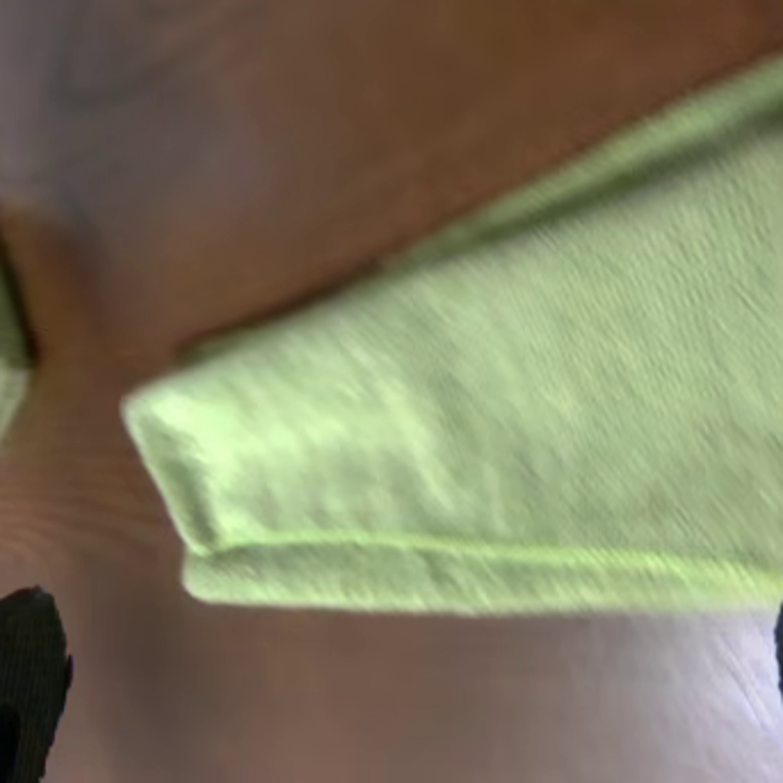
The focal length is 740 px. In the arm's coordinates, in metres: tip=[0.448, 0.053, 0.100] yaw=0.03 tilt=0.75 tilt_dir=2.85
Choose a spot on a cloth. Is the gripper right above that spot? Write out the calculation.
Cloth: pixel (642, 396)
Spot straight below the gripper: (689, 463)
Error right in the image: about -0.013 m
Error up in the image: about 0.013 m
Image right, in the arm's axes = (cos(yaw), sin(yaw)) = (cos(0.03), sin(0.03)) = (1.000, 0.030)
Image up, in the arm's axes = (-sin(yaw), cos(yaw)) = (-0.030, 1.000)
Move = error right * image right + error up * image up = -0.013 * (1.000, 0.030) + 0.013 * (-0.030, 1.000) = (-0.013, 0.013) m
New position = tip + move = (0.448, 0.053) + (-0.013, 0.013) = (0.435, 0.066) m
Distance to move = sqrt((-0.013)^2 + 0.013^2) = 0.018 m
Lined up (within 0.02 m)? 0.018 < 0.02, so yes
